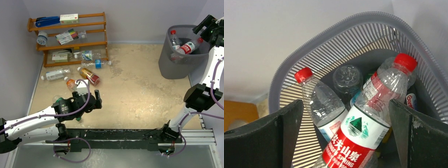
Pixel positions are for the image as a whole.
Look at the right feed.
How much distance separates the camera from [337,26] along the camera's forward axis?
0.812 feet

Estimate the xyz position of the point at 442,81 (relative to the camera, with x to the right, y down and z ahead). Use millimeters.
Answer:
(120, -3, 169)

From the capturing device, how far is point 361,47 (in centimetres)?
28.7

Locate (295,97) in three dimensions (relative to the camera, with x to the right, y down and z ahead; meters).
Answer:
(-0.073, 0.024, 0.294)

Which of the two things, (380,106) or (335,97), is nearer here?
(380,106)

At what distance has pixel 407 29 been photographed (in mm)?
195

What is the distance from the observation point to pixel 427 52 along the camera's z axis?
6.98 inches

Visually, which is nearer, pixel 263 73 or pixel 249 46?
pixel 249 46

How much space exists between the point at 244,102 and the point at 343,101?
538 millimetres

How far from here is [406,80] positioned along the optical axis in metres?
0.232

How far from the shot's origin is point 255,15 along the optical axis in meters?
0.361

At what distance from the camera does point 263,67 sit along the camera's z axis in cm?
53.5

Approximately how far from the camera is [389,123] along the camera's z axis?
216mm

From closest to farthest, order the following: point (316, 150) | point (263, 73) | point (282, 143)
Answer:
point (282, 143) → point (316, 150) → point (263, 73)

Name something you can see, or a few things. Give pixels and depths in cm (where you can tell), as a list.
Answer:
- slanted bottle (372,119): 20.7 cm
- clear bottle (318,101)

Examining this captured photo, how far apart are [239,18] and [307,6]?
15.0 centimetres

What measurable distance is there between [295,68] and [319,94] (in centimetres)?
6.2

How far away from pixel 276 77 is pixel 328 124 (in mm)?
119
